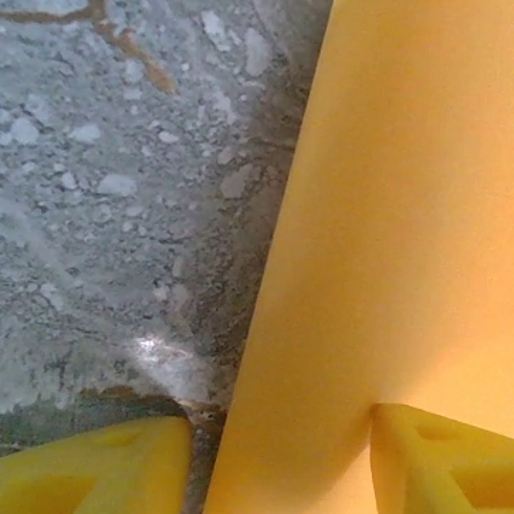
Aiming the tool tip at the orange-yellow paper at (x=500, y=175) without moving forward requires 3.5 cm to the right and 4.2 cm up.
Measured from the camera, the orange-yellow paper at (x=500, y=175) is 8.5 cm away.
